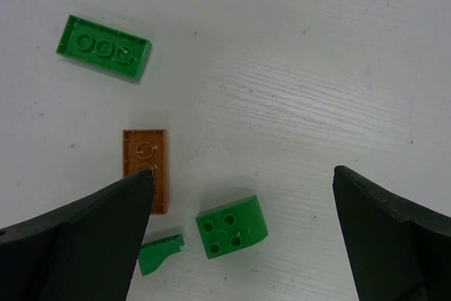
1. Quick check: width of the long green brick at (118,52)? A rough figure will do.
Width-wise, the long green brick at (118,52) comes in at 3 centimetres.
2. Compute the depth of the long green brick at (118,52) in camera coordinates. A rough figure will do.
From the lens, the long green brick at (118,52) is about 24 centimetres away.
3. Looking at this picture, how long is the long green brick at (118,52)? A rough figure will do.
The overall length of the long green brick at (118,52) works out to 6 centimetres.
